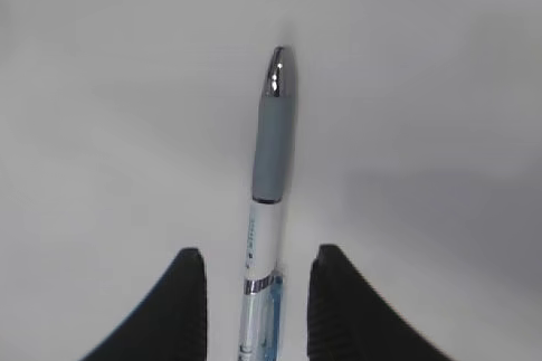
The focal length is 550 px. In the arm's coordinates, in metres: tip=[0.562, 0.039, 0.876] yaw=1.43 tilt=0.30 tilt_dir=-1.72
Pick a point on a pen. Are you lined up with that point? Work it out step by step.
Pen: at (259, 309)
Spot straight below the gripper: (318, 127)
Gap right in the picture ~ -0.016 m
Gap up in the picture ~ -0.073 m
Picture right, in the arm's axes = (cos(yaw), sin(yaw)) = (cos(1.43), sin(1.43)) = (0.140, 0.990)
Picture up, in the arm's axes = (-sin(yaw), cos(yaw)) = (-0.990, 0.140)
Move = gap right * picture right + gap up * picture up = -0.016 * (0.140, 0.990) + (-0.073) * (-0.990, 0.140) = (0.070, -0.026) m
New position = tip + move = (0.562, 0.039) + (0.070, -0.026) = (0.632, 0.013) m
Distance to move = sqrt(0.070**2 + (-0.026)**2) = 0.075 m
Lined up (within 0.02 m)? 0.075 >= 0.02, so no
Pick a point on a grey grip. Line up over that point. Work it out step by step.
Grey grip: at (274, 143)
Spot straight below the gripper: (318, 127)
Gap right in the picture ~ -0.014 m
Gap up in the picture ~ -0.004 m
Picture right, in the arm's axes = (cos(yaw), sin(yaw)) = (cos(1.43), sin(1.43)) = (0.140, 0.990)
Picture up, in the arm's axes = (-sin(yaw), cos(yaw)) = (-0.990, 0.140)
Move = gap right * picture right + gap up * picture up = -0.014 * (0.140, 0.990) + (-0.004) * (-0.990, 0.140) = (0.002, -0.014) m
New position = tip + move = (0.562, 0.039) + (0.002, -0.014) = (0.564, 0.025) m
Distance to move = sqrt(0.002**2 + (-0.014)**2) = 0.014 m
Lined up to begin with (within 0.02 m)? 0.014 < 0.02, so yes
